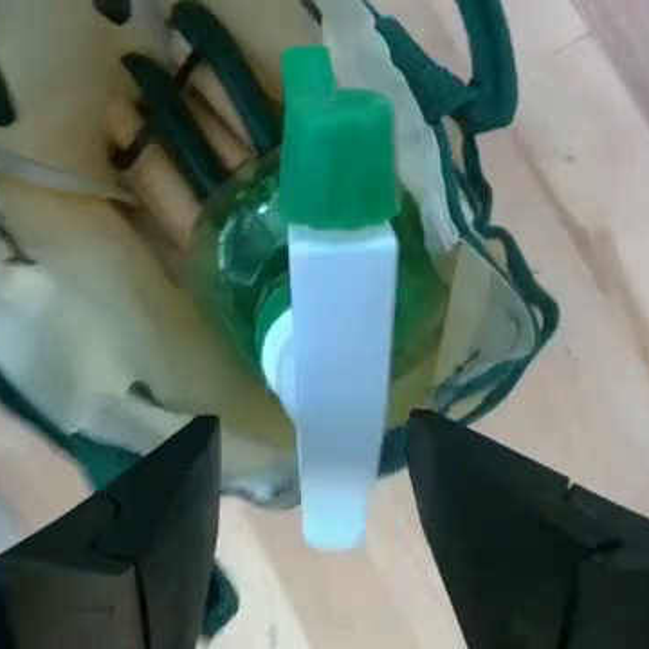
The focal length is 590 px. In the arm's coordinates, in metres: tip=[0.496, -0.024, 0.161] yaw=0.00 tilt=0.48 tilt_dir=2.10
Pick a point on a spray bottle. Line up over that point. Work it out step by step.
Spray bottle: at (332, 271)
Spot straight below the gripper: (369, 393)
Error right in the image ≈ 0.008 m (measured in the arm's xy plane; from this camera angle, the point appears left of the landing spot)
Error up in the image ≈ 0.026 m
Image right, in the arm's axes = (cos(yaw), sin(yaw)) = (cos(0.00), sin(0.00)) = (1.000, 0.000)
Image up, in the arm's axes = (-sin(yaw), cos(yaw)) = (0.000, 1.000)
Move = error right * image right + error up * image up = 0.008 * (1.000, 0.000) + 0.026 * (0.000, 1.000) = (0.008, 0.026) m
New position = tip + move = (0.496, -0.024) + (0.008, 0.026) = (0.504, 0.002) m
Length of the move = sqrt(0.008^2 + 0.026^2) = 0.027 m
Already lined up (within 0.02 m)? 0.027 >= 0.02, so no
